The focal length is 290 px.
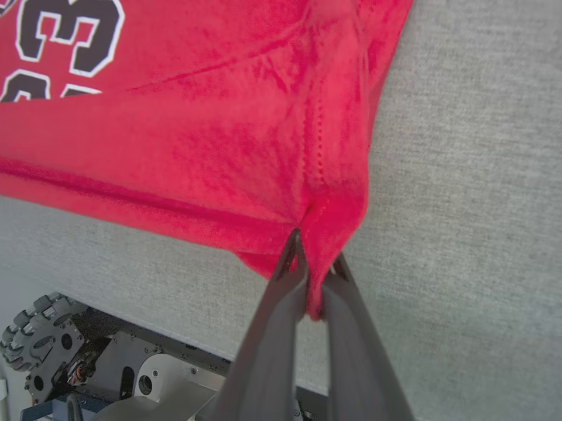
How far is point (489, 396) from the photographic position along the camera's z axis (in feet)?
0.351

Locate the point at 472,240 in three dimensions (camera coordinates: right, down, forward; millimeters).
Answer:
(72, 11, 103)

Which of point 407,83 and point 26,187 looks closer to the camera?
point 407,83

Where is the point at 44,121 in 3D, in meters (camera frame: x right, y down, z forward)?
(-0.130, -0.049, 0.162)

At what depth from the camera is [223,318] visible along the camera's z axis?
14.7 centimetres

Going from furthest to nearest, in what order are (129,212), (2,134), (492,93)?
(2,134) > (129,212) > (492,93)

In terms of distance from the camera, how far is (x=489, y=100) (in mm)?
97

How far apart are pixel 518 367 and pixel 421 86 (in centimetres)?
11.4

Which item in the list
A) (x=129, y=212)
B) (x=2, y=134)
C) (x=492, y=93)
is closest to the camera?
(x=492, y=93)

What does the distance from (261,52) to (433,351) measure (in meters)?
0.142

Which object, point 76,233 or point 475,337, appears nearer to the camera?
point 475,337

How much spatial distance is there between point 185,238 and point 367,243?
0.275 feet

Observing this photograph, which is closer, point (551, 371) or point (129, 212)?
point (551, 371)

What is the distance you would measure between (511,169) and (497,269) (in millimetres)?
37

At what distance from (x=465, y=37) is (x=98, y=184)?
0.592ft

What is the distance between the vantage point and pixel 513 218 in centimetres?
9.7

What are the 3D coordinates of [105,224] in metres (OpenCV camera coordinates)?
(-0.097, 0.008, 0.165)

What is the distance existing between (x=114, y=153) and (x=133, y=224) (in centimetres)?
3.7

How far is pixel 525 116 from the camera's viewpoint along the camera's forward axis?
94 mm

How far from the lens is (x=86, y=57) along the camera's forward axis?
15.0 cm

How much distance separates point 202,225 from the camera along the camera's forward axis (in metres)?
0.135

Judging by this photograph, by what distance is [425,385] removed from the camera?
11.5 cm

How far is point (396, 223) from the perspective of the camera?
11.2 centimetres
